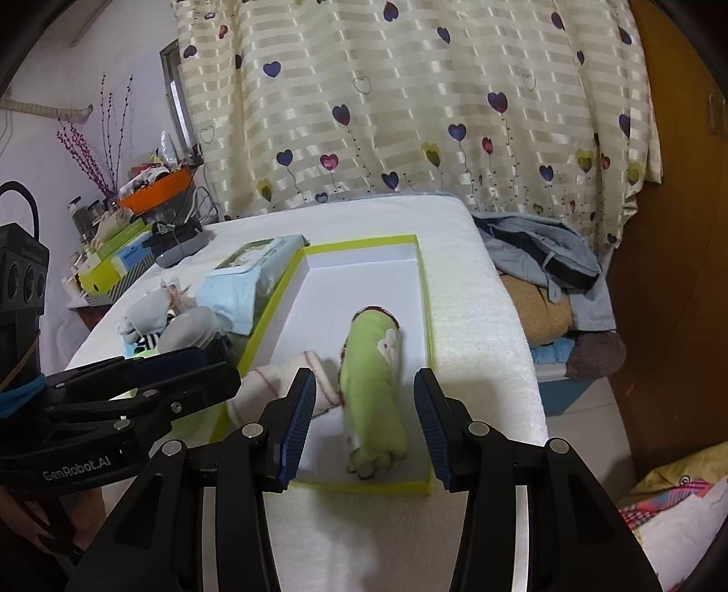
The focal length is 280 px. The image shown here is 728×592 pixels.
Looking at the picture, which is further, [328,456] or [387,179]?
[387,179]

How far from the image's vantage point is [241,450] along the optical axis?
66mm

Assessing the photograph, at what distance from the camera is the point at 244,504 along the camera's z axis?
0.158ft

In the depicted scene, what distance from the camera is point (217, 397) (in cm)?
11.7

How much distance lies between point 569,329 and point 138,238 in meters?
1.127

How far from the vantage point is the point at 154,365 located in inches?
5.38

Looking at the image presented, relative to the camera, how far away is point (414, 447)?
0.546ft

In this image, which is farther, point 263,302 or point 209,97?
point 209,97

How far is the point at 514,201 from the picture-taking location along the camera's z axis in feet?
2.346

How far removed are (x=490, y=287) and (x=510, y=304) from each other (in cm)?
3.4

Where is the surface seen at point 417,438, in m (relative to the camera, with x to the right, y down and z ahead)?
(0.037, 0.090, 0.172)

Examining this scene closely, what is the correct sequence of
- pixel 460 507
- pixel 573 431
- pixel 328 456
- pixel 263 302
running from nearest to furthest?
pixel 460 507 < pixel 328 456 < pixel 263 302 < pixel 573 431

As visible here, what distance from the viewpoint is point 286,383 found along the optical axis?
0.176 metres

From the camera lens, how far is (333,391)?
7.16 inches

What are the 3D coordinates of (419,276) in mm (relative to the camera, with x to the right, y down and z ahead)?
(65, -33, 316)

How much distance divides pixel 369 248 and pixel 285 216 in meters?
0.322

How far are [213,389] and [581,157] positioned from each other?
0.933 m

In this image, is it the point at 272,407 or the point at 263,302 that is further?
the point at 263,302

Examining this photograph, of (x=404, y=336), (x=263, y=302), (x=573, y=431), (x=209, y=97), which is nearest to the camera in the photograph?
(x=404, y=336)

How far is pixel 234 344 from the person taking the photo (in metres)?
0.264

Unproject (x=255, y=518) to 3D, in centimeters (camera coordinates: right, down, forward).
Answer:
(-2.4, 4.7, 4.5)

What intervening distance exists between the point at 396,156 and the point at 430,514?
0.729 meters

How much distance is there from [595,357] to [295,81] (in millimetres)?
1016
